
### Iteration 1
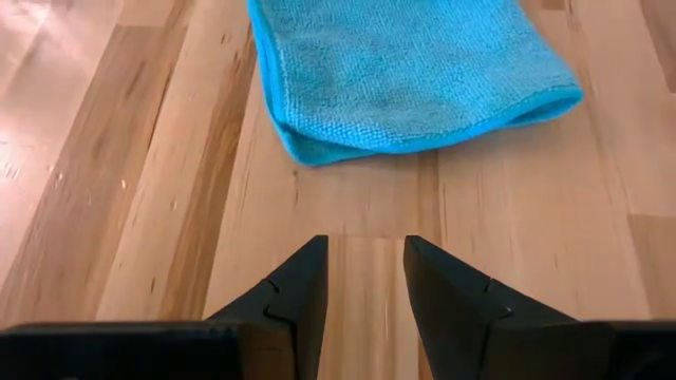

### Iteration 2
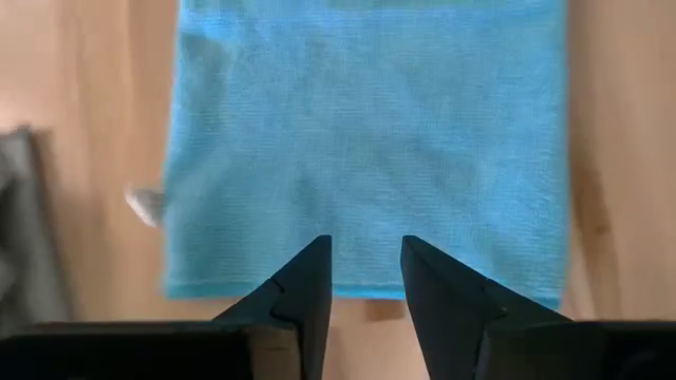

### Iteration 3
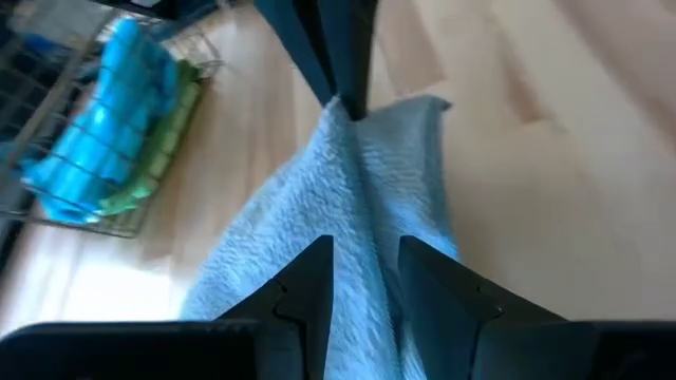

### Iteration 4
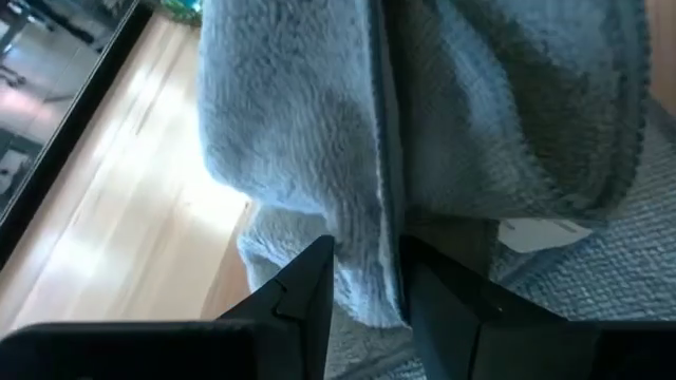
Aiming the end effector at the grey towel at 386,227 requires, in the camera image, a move up.
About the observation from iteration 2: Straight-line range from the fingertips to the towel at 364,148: 7.6 cm.
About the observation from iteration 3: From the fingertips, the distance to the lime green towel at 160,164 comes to 31.5 cm.
